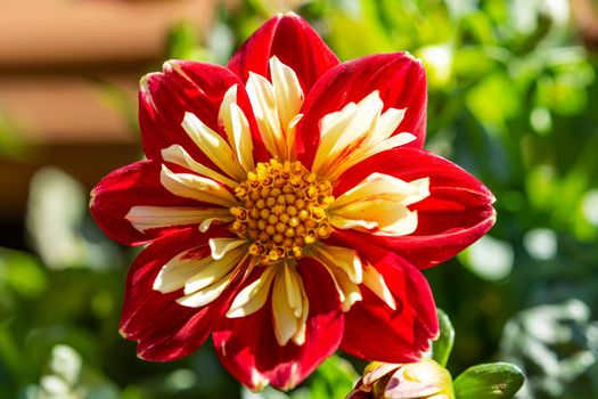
From point <140, 306> to the green leaf at <443, 340> it is 0.06 m.
The flower head sits 0.35 m from the camera.
The cream colored inner petal at <174, 217> lies at roughly 0.33 m from the camera.
